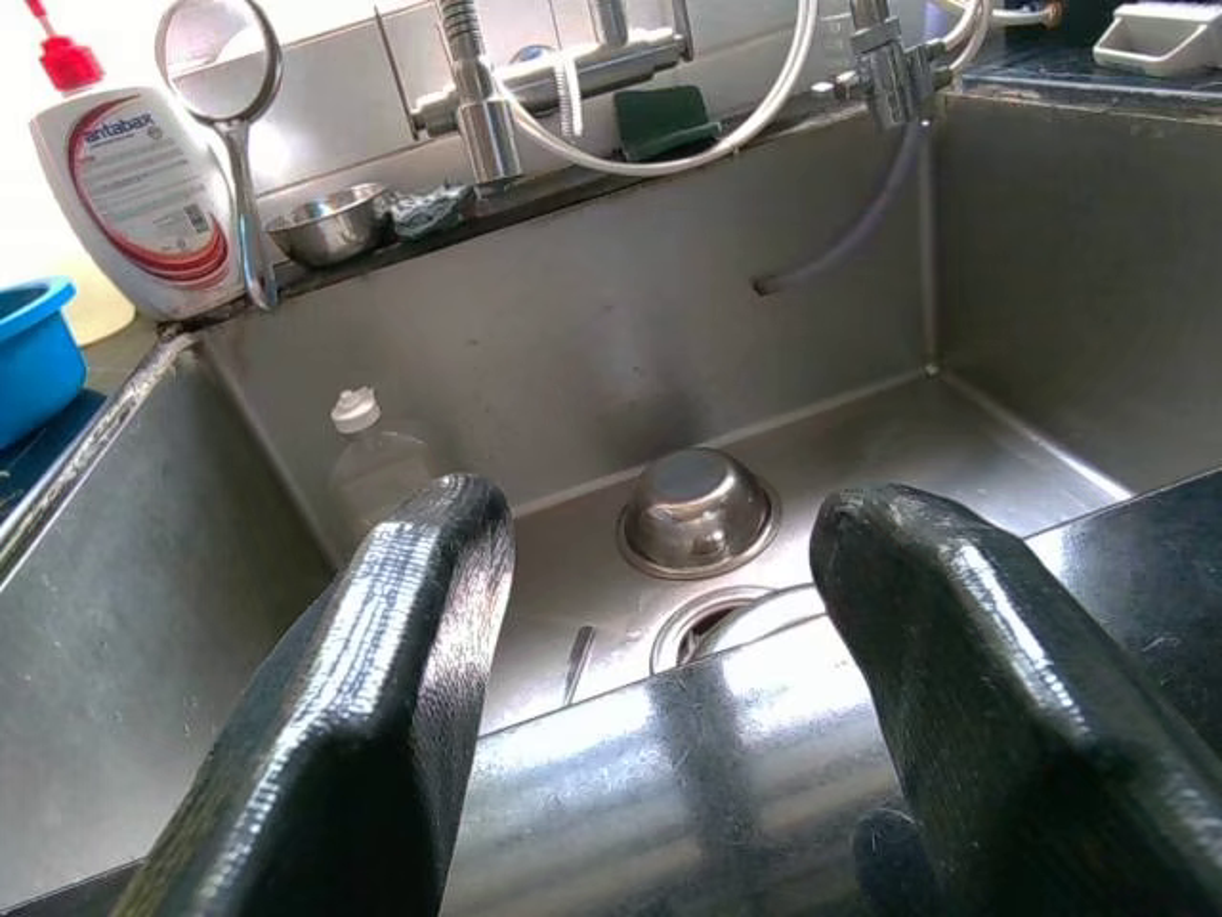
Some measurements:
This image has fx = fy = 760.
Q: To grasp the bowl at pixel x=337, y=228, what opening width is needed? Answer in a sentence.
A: It's about 7.1 centimeters across.
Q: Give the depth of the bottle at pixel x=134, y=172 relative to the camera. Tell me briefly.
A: Looks like 45.3 centimeters.
